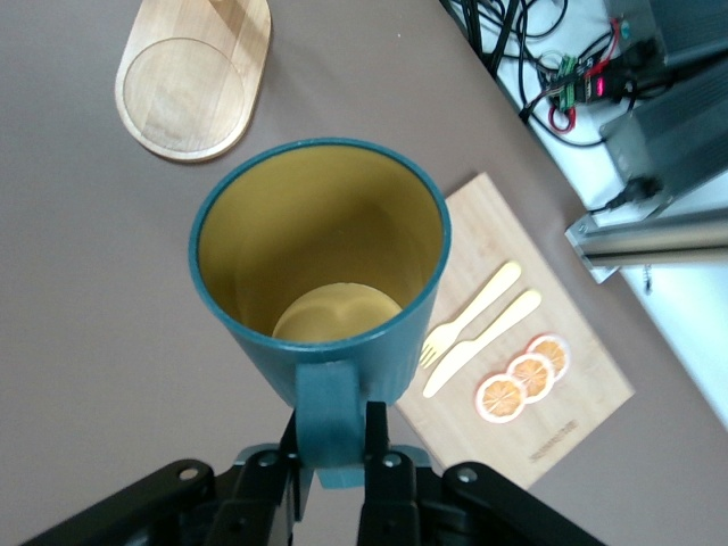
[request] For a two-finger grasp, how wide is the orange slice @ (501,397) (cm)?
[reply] 5.8 centimeters
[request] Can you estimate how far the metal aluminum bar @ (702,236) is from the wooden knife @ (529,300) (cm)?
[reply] 18.1 centimeters
